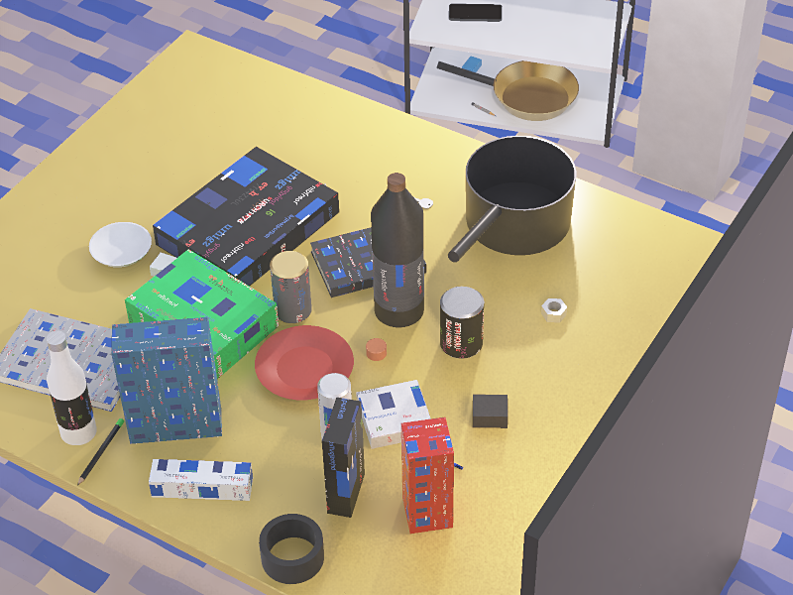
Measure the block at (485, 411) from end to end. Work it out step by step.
Actual size ≈ 5.7 cm
Edges: (473, 411), (508, 411)
Apparent size = 508 - 473 = 35 px
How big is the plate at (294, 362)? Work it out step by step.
Actual size ≈ 16.7 cm
Edges: (255, 362), (353, 362)
Apparent size = 353 - 255 = 98 px
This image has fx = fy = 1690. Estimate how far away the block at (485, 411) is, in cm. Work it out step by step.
Distance from the camera = focal length * actual size / apparent size = 1690 * 5.7 / 35 = 275.2 cm
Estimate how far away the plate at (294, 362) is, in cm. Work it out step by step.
Distance from the camera = focal length * actual size / apparent size = 1690 * 16.7 / 98 = 288.0 cm
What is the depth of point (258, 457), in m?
2.760
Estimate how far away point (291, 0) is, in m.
5.136
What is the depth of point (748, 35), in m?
4.169
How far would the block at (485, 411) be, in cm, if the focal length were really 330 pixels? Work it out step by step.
Distance from the camera = focal length * actual size / apparent size = 330 * 5.7 / 35 = 53.7 cm
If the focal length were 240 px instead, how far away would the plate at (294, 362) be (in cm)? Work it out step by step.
Distance from the camera = focal length * actual size / apparent size = 240 * 16.7 / 98 = 40.9 cm
